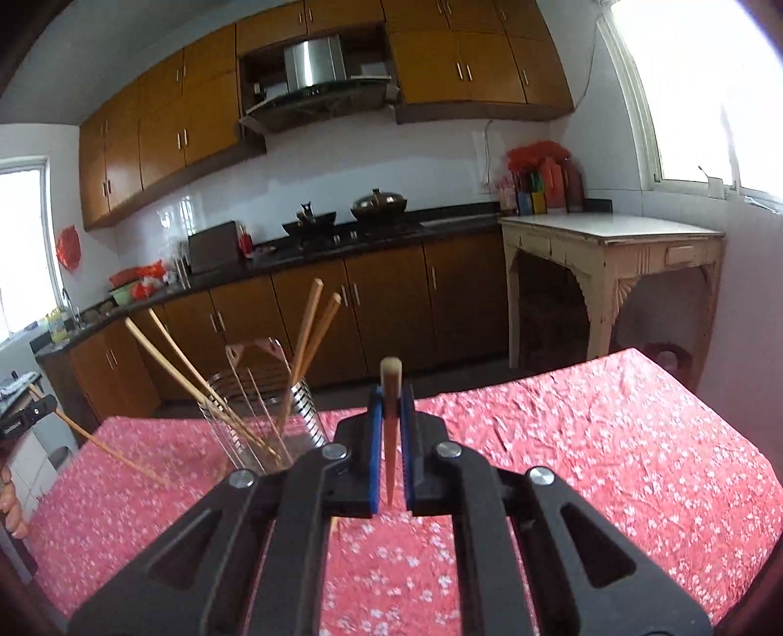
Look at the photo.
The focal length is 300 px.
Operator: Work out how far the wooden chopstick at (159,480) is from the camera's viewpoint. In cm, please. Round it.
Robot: It's 32cm away.
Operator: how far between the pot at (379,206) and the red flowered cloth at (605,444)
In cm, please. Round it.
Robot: They're about 145cm apart.
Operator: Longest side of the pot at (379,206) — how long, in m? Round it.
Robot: around 0.28m
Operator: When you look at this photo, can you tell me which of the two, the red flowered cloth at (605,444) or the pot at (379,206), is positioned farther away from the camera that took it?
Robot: Looks like the pot.
